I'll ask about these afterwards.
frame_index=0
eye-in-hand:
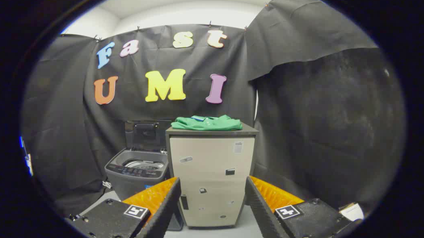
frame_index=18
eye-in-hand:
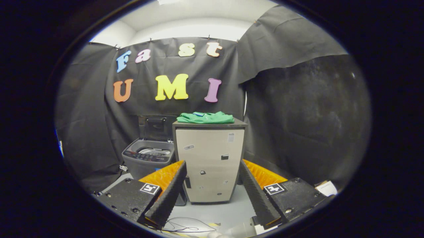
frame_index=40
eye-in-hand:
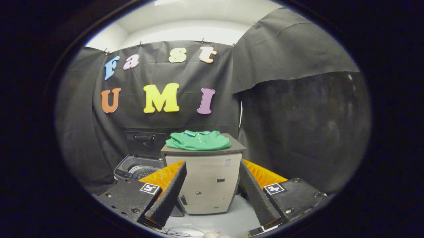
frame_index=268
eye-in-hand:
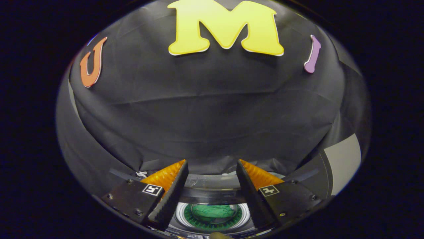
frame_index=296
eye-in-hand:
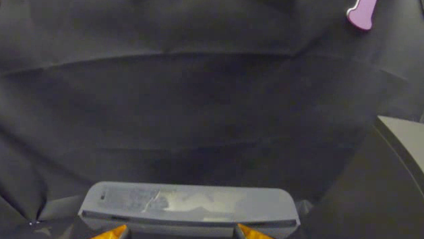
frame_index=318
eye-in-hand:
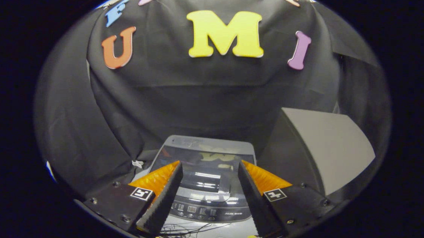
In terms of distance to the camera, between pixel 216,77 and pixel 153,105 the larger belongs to pixel 153,105.
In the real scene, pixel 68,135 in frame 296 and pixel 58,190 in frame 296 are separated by 16.1 centimetres, point to point.
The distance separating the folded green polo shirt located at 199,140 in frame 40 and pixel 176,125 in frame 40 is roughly 56.2 centimetres.
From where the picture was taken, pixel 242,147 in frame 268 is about 45.3 centimetres away.
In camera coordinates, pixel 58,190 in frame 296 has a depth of 36.4 centimetres.
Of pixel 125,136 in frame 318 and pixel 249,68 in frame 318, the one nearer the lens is pixel 249,68 in frame 318.
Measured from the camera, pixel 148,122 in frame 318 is 43.2 centimetres away.
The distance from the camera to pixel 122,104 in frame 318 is 40.0 centimetres.
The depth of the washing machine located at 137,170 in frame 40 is 53.8 centimetres.
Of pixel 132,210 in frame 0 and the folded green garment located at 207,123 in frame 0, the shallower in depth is pixel 132,210 in frame 0.
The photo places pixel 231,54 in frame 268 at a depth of 24.9 centimetres.
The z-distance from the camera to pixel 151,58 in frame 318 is 29.5 centimetres.
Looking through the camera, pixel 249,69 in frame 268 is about 28.8 centimetres away.
